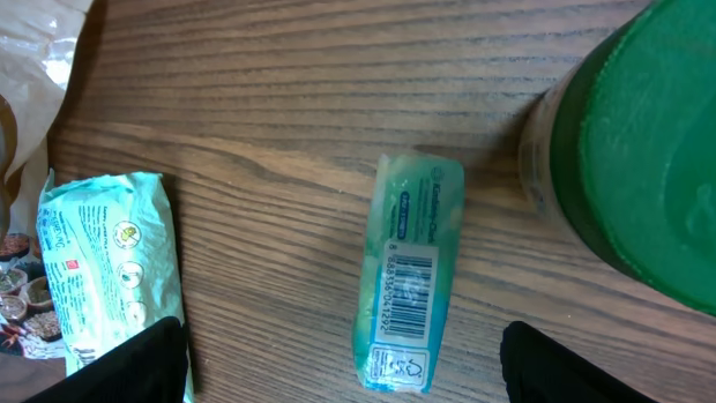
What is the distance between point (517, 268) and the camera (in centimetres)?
15.3

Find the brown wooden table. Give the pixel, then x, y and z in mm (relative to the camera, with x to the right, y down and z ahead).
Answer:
(335, 66), at (-10, -60, 167)

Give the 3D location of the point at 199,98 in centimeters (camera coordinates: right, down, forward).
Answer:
(-8.0, -5.2, 18.8)

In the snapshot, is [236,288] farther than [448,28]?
Yes

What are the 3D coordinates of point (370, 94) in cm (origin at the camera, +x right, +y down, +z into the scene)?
(0.5, -4.7, 16.4)

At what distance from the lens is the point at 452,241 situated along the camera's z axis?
11.3cm

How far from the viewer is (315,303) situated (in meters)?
0.179

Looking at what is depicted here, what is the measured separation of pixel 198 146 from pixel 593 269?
0.187 metres

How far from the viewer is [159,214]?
181mm

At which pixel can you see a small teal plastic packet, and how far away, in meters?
[410,274], 0.113 meters

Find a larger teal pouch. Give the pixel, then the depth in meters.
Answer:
(104, 274), 0.179 meters

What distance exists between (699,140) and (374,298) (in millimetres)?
84

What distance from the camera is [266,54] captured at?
0.578 feet

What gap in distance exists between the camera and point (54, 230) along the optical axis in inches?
7.18

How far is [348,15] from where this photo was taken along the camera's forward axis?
16.4 cm

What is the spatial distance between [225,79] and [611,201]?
0.171 meters

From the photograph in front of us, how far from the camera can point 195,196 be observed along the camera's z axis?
0.633 feet

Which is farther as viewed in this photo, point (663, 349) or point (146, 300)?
point (146, 300)

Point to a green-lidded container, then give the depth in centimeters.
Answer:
[658,146], 6.6 centimeters

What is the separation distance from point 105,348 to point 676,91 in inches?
9.59

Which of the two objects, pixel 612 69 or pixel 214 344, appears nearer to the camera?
pixel 612 69
